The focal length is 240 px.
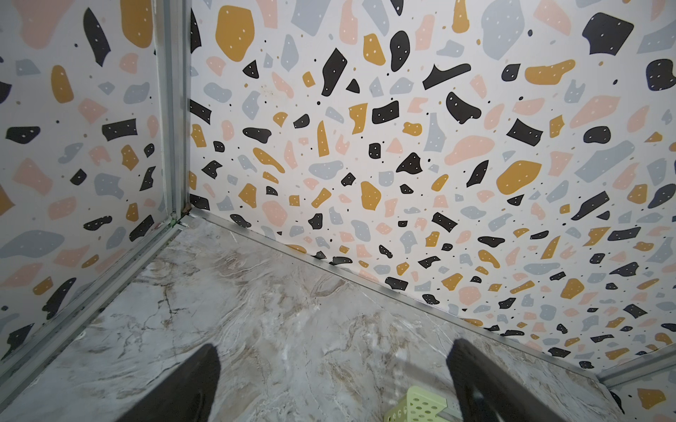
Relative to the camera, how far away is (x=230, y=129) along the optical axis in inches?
16.64

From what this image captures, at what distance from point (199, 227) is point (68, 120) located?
0.245 m

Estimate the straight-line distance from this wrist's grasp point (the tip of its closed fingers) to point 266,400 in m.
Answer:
0.310

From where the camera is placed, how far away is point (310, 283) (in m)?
0.489

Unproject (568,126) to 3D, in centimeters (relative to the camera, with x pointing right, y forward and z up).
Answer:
(34.9, 35.2, 13.1)

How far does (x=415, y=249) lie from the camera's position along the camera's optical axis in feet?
1.705

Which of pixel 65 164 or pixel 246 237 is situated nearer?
pixel 65 164

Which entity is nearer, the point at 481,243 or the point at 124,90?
the point at 124,90

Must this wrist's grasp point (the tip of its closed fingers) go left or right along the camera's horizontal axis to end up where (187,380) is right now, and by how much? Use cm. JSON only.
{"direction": "left", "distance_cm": 4.4}

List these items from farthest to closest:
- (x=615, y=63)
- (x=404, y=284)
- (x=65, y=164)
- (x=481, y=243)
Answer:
(x=404, y=284), (x=481, y=243), (x=615, y=63), (x=65, y=164)

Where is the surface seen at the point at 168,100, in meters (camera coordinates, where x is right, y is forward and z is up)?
(-0.264, 0.378, 0.180)

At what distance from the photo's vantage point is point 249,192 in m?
0.492

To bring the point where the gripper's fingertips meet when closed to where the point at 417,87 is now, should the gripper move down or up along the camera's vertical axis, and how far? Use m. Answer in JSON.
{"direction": "up", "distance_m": 0.235}

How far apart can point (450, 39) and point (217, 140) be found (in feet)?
1.312

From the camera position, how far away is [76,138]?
0.284 m

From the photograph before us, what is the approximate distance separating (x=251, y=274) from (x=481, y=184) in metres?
0.450

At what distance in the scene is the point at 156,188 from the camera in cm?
45.0

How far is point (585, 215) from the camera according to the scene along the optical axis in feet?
1.395

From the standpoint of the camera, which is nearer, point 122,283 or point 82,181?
point 82,181

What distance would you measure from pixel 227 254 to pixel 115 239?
176mm

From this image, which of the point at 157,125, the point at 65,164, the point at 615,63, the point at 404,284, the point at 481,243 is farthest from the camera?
the point at 404,284

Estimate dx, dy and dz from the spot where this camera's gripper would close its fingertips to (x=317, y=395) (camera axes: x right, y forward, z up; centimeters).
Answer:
(-2.3, 26.1, -19.4)

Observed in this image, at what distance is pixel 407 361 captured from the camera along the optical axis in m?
0.450

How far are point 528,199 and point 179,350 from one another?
606mm

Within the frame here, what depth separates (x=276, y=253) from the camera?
511mm

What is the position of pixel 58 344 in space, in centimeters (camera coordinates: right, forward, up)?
(-34.8, 29.8, -14.5)

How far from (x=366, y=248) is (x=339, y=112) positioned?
27.6 cm
